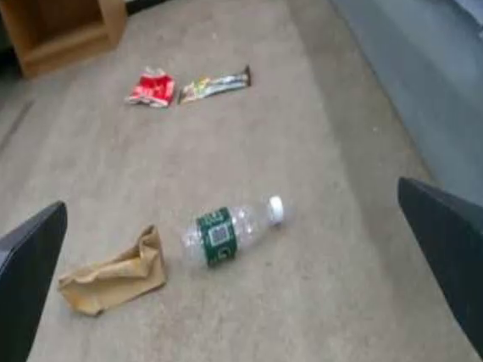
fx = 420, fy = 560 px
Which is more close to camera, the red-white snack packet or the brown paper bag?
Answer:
brown paper bag
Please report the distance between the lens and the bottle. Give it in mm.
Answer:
681
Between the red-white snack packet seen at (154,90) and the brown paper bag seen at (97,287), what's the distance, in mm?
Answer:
600
